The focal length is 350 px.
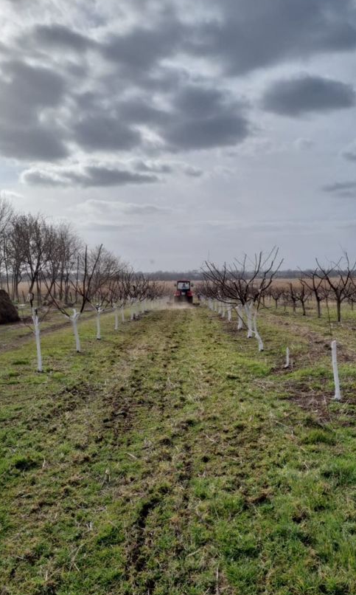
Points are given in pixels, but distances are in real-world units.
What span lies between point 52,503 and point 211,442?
2689 millimetres

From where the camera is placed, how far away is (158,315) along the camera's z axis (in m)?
30.7

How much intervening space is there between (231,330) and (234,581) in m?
16.9

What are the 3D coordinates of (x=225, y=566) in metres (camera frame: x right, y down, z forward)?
(0.49, 2.77, 3.52)

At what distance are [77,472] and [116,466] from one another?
1.91ft

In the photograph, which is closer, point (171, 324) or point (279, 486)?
point (279, 486)

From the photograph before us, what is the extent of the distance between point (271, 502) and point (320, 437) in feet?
6.23

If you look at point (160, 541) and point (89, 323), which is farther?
point (89, 323)

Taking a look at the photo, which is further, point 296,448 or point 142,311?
point 142,311

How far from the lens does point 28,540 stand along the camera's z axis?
12.8ft

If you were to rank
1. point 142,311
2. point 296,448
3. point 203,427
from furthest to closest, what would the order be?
point 142,311 → point 203,427 → point 296,448

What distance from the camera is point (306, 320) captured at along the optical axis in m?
23.8

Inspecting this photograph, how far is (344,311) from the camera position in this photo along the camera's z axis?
28.8 meters

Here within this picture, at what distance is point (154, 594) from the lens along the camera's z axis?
324cm

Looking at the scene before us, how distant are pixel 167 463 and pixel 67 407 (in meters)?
3.32

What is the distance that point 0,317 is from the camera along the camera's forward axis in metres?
22.8

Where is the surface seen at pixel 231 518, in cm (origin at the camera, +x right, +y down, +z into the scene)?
(65, 269, 419)

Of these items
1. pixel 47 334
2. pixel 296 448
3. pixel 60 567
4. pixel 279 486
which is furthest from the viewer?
pixel 47 334

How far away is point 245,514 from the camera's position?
4235 mm

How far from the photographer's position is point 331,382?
341 inches

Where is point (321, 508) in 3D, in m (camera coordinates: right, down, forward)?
(1.77, 2.61, 4.24)

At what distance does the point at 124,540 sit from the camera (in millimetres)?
3900

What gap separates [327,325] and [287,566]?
61.1ft
